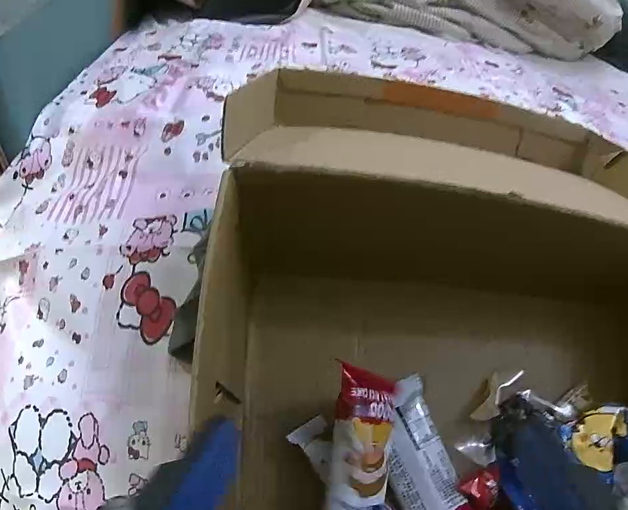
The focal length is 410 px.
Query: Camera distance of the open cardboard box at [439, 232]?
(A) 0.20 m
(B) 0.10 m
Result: (A) 0.20 m
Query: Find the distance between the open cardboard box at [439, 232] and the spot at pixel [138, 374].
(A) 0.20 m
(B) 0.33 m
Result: (A) 0.20 m
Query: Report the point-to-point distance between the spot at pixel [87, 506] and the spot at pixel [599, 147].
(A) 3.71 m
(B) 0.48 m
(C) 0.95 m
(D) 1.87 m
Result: (B) 0.48 m
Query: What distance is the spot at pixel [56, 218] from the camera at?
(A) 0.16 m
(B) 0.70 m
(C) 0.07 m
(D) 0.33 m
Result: (D) 0.33 m
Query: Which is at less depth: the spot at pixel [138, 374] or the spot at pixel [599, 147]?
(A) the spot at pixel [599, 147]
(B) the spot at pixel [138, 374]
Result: (B) the spot at pixel [138, 374]
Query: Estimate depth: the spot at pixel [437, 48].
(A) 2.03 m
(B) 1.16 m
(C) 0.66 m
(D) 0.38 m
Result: (C) 0.66 m
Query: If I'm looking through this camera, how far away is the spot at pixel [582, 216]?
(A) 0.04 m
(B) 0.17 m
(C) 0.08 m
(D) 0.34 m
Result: (B) 0.17 m
